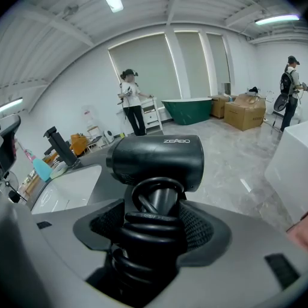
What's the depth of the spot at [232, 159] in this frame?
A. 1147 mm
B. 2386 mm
A
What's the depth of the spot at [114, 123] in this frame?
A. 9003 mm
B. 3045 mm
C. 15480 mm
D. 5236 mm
B
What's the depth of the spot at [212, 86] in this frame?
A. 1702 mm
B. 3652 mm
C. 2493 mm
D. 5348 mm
C
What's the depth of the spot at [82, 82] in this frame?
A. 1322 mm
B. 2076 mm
B
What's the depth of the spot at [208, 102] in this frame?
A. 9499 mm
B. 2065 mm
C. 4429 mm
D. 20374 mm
B
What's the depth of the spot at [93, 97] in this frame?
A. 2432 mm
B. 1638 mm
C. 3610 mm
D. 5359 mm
A
